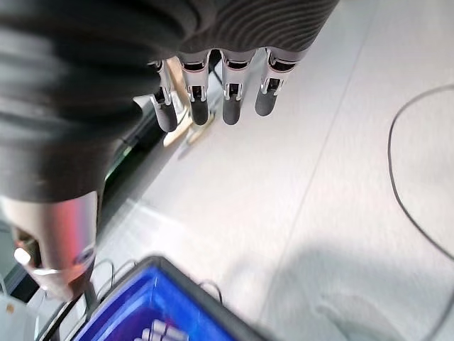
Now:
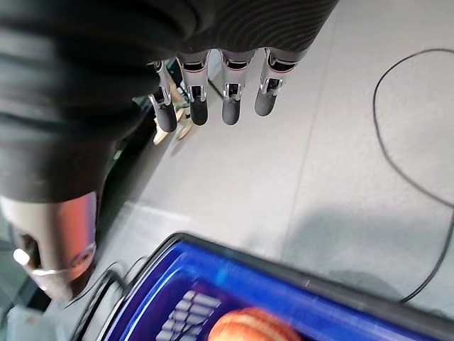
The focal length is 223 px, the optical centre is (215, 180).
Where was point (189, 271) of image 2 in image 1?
[158, 302]
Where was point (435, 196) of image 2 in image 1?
[444, 248]
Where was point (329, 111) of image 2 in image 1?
[341, 138]
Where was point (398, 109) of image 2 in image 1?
[415, 146]
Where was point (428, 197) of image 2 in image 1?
[436, 249]
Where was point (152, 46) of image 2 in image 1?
on the gripper
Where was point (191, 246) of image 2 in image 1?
[164, 274]
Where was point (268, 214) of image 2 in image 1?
[263, 237]
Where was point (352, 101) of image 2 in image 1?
[367, 130]
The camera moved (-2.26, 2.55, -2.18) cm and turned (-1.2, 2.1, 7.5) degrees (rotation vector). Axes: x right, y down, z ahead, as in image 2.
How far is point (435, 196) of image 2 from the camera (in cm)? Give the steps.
In image 1: (444, 248)
Lens distortion: small
With the camera's turn undone = (444, 248) rotated by (1.2, -2.1, -7.5) degrees = (433, 212)
Parallax in y = 212 - 196 = 16 px
Pixels from centre = 212 - 180 = 32 px
Depth = (focal length * move down - pixels from centre * move ahead) / parallax = (223 * 2.55 - 32 * (-2.18)) / 16 = (568.65 - (-69.76)) / 16 = 638.41 / 16 = 39.9 cm
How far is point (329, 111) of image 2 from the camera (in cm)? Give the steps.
In image 1: (341, 138)
Lens distortion: small
With the camera's turn undone = (341, 138) rotated by (1.2, -2.1, -7.5) degrees = (324, 119)
Parallax in y = 119 - 111 = 8 px, too small to triangulate
Depth: about 62.5 cm
